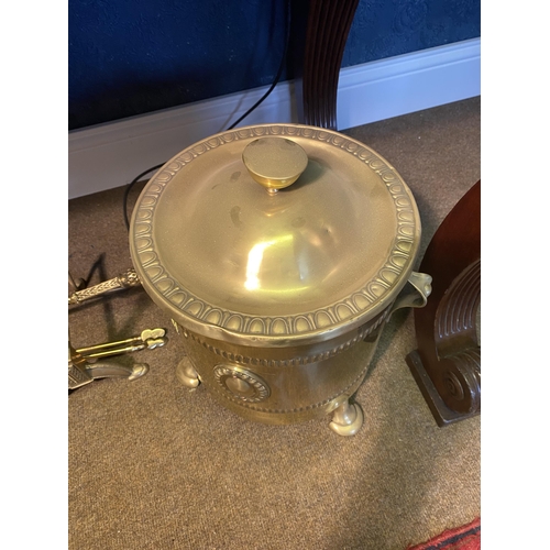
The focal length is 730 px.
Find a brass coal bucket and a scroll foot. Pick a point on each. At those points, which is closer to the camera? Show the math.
Brass coal bucket: at (279, 265), depth ≈ 84.7 cm
Scroll foot: at (347, 419), depth ≈ 109.6 cm
Comparison: 84.7 < 109.6
Answer: brass coal bucket
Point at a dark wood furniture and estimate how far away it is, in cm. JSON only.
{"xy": [451, 316], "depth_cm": 106.1}
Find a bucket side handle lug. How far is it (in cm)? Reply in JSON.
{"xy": [414, 292], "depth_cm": 95.4}
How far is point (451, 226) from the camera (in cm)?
95.2
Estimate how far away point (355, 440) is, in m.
1.109
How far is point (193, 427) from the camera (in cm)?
112.3
